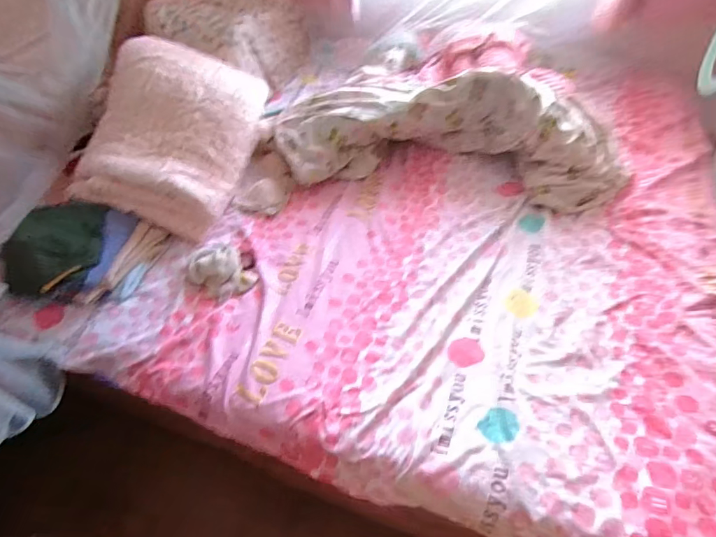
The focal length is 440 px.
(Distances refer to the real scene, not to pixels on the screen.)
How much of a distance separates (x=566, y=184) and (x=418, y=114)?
0.49 m

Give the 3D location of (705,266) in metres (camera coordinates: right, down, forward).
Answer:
(0.894, -0.006, 1.229)

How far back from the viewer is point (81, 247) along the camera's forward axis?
110.4cm

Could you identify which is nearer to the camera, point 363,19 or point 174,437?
point 174,437

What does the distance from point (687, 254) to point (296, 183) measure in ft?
3.71

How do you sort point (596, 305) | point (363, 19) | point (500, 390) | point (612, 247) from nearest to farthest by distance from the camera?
point (500, 390), point (596, 305), point (612, 247), point (363, 19)

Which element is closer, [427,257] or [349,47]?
[427,257]

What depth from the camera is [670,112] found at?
5.867 ft

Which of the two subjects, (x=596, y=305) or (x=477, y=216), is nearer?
(x=596, y=305)

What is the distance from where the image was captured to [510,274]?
1.22 m

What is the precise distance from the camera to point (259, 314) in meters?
1.13

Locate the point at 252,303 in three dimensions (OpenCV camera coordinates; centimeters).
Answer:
(-28.3, 9.2, 115.0)

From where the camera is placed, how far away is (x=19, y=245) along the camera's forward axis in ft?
3.66

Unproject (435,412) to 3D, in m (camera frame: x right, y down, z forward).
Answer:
(0.161, 0.306, 0.957)

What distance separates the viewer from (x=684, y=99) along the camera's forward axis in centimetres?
175.7

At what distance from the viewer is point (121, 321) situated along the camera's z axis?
1.13 meters

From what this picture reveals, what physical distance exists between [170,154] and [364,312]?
0.75m

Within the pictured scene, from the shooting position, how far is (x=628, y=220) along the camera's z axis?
1350 millimetres

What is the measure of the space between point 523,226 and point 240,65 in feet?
3.94

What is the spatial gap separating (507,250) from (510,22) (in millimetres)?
1099

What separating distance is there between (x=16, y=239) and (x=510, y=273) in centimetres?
131.9

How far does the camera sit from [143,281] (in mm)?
1189

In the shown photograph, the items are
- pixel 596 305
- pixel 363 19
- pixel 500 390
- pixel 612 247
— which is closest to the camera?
pixel 500 390
